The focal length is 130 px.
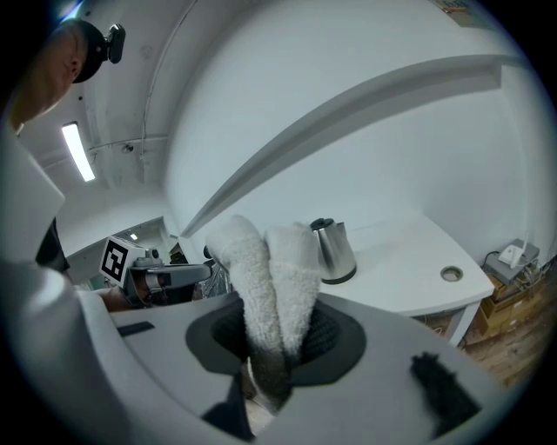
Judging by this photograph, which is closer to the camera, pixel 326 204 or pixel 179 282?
pixel 179 282

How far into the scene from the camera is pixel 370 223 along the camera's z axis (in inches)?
27.33

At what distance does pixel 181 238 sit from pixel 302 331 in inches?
149.89

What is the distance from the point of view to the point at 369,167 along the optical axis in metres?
0.601

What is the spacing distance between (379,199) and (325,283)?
1.819 feet

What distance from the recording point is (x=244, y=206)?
4.183ft

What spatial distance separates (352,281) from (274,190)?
0.818 m

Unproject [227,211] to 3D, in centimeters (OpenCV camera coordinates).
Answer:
(-60.7, -11.5, 148.7)

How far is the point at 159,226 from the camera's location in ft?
11.286

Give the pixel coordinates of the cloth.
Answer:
(274, 260)

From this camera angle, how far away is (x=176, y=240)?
323.4 cm

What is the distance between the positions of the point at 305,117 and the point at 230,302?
805 millimetres

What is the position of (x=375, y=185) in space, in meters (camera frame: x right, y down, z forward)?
(0.530, -0.197, 0.615)

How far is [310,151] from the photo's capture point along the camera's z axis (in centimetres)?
75.5

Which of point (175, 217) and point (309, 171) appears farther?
point (175, 217)

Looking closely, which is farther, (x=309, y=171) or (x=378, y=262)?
(x=309, y=171)

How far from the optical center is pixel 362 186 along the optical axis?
0.657 m

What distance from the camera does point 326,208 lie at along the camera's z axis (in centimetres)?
82.4
